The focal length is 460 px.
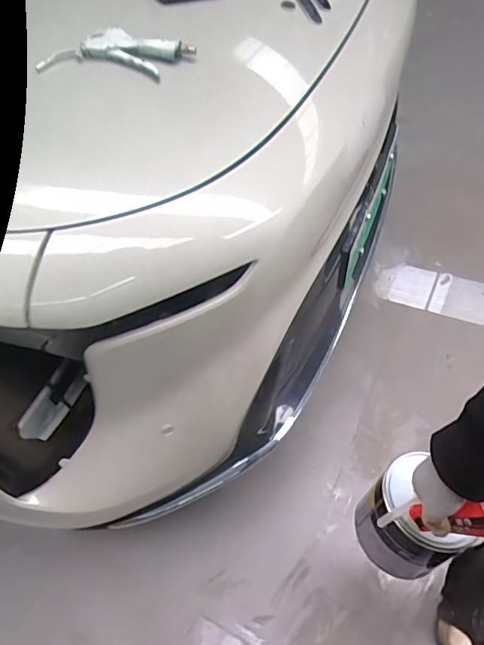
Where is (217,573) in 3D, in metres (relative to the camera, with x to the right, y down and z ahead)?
(-0.062, 0.637, 1.171)

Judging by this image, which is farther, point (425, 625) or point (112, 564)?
point (112, 564)

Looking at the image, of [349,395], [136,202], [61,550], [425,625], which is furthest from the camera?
[349,395]

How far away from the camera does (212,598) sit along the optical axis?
1142 millimetres

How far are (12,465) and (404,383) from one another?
40.92 inches

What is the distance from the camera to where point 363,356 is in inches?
55.22

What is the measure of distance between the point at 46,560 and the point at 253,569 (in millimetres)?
522

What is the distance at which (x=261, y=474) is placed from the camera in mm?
1295

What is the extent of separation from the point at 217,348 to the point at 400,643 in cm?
81.6

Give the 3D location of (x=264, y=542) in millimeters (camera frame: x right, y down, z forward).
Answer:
(60, 574, 1203)

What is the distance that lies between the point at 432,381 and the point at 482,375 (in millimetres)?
148

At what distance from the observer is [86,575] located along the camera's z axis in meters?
1.152

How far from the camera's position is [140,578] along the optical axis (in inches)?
45.58

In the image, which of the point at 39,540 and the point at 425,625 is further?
the point at 39,540

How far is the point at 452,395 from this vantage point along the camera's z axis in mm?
1321

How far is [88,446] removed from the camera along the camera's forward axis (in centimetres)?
82.3

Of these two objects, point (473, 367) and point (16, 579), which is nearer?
point (16, 579)

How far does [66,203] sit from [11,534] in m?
0.889

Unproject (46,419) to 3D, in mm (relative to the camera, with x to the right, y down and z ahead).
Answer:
(-418, 208, 983)

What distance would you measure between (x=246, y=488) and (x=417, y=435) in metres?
0.500

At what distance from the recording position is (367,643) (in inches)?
41.67

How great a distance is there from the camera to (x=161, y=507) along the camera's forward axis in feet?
3.232

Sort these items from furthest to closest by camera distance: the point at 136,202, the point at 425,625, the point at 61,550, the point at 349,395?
1. the point at 349,395
2. the point at 61,550
3. the point at 425,625
4. the point at 136,202
